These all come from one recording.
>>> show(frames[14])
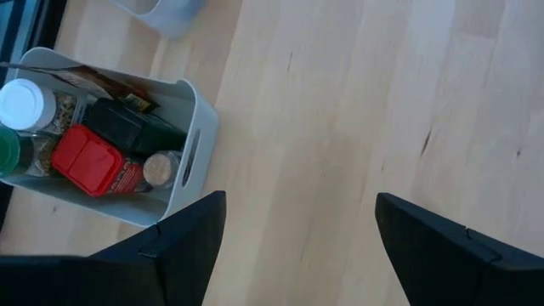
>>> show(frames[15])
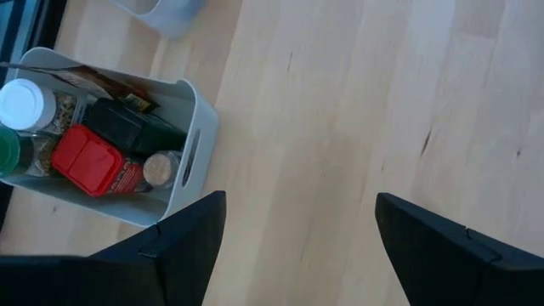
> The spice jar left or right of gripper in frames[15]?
left
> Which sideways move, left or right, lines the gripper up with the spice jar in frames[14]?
left
